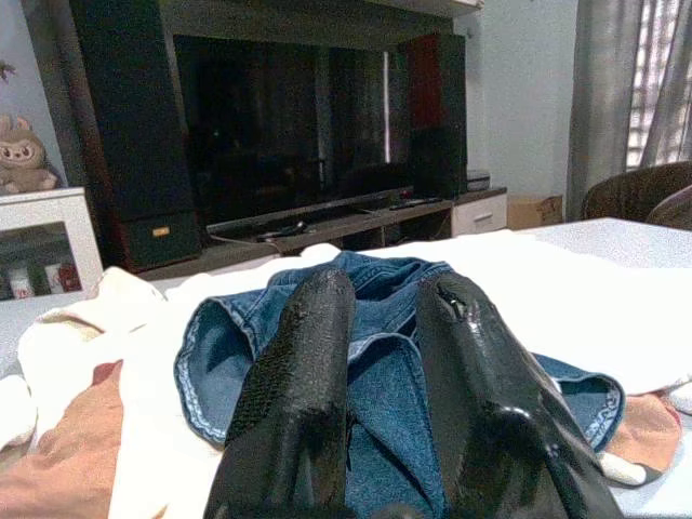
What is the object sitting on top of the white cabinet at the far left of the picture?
It is a plush toy with a furry body and upright ears.
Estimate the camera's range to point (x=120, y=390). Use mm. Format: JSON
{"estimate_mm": 320}
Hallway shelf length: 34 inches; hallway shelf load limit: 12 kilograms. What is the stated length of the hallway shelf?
34 inches
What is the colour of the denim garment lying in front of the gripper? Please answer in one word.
Blue
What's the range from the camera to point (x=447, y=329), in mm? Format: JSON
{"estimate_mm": 75}
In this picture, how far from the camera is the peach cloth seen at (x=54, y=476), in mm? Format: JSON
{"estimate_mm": 239}
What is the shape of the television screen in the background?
The television screen is rectangular.
